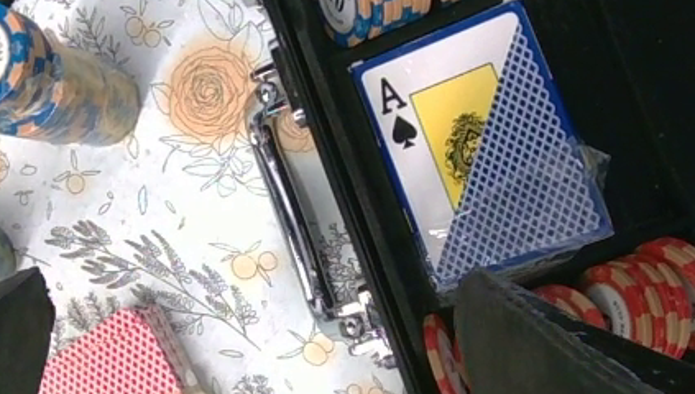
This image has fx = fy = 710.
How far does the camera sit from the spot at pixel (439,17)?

273 mm

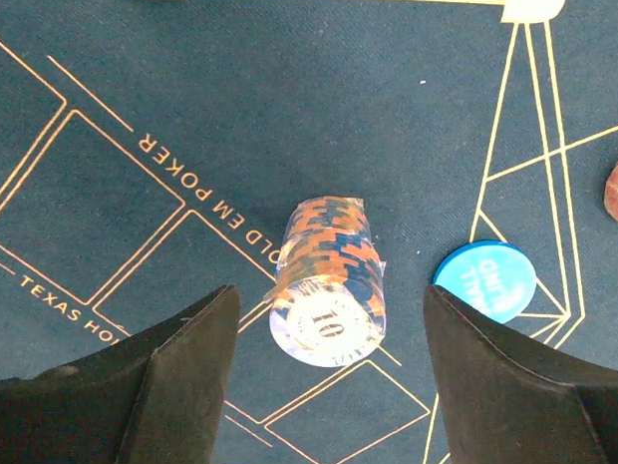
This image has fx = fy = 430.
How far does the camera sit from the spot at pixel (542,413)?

63 mm

